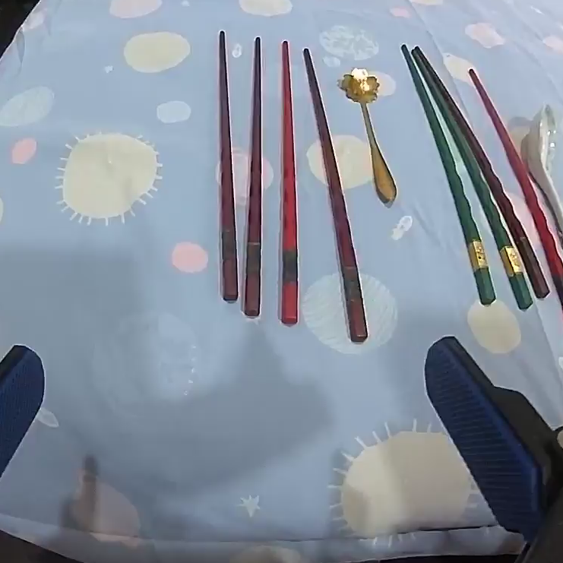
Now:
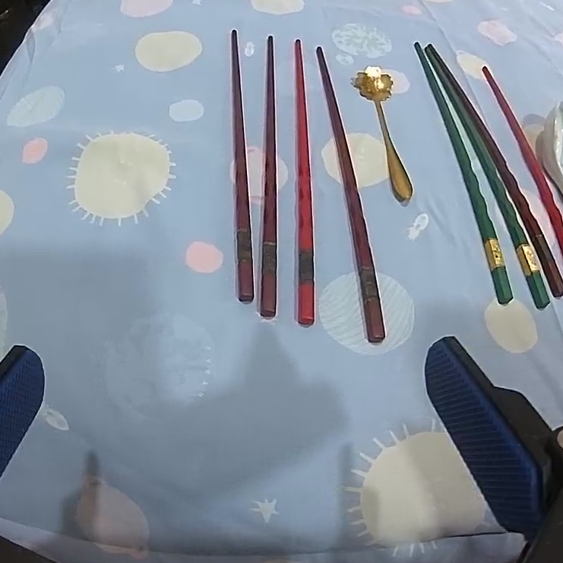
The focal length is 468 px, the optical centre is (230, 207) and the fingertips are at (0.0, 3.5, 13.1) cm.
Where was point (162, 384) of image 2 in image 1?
[149, 382]
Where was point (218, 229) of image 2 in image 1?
[204, 230]
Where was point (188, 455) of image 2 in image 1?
[176, 451]
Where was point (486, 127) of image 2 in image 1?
[471, 129]
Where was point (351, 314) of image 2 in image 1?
[335, 313]
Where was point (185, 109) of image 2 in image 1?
[172, 110]
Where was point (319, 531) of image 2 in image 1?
[304, 524]
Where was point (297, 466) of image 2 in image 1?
[285, 462]
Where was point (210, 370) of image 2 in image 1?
[195, 368]
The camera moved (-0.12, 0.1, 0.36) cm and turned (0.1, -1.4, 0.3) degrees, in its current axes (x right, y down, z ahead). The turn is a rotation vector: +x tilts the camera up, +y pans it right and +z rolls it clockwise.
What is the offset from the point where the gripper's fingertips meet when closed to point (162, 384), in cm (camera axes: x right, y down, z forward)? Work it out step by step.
Match in image 1: (149, 382)
Lens distortion: too large to triangulate
Depth by eye ≈ 20.2 cm
Right of the camera ≈ -3.1 cm
Down from the camera ≈ 8.1 cm
From the fingertips = (right, down, depth) − fingertips = (-3.1, 8.1, 20.2) − (0.0, 3.5, 13.1) = (-3.1, 4.6, 7.1) cm
Between the fingers? no
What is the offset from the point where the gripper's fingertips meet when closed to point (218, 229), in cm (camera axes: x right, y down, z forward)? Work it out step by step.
Match in image 1: (204, 230)
Lens distortion: small
Corrected for the turn = (204, 230) rotated by (-0.1, 1.4, -0.3) degrees = (216, 231)
Shift in x = 216 − 218 = -2 px, too small to triangulate
Depth by eye ≈ 25.3 cm
Right of the camera = (x − centre x) × depth ÷ focal length = (218 − 230) × 25.3 ÷ 468 = -0.6 cm
Down from the camera = (y − centre y) × depth ÷ focal length = (229 − 207) × 25.3 ÷ 468 = 1.2 cm
From the fingertips = (right, down, depth) − fingertips = (-0.6, 1.2, 25.3) − (0.0, 3.5, 13.1) = (-0.6, -2.3, 12.2) cm
Between the fingers? no
